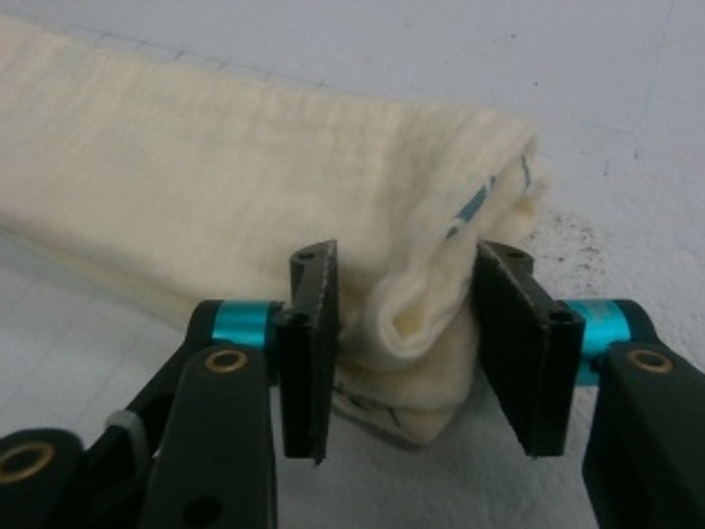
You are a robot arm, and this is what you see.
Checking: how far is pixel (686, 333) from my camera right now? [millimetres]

99 millimetres

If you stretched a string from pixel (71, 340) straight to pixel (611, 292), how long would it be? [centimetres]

12.8 centimetres

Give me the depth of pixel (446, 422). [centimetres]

9.1 centimetres

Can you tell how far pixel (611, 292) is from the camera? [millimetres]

106 millimetres

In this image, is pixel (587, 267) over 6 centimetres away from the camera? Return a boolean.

True

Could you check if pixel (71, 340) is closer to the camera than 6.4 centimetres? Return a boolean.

False

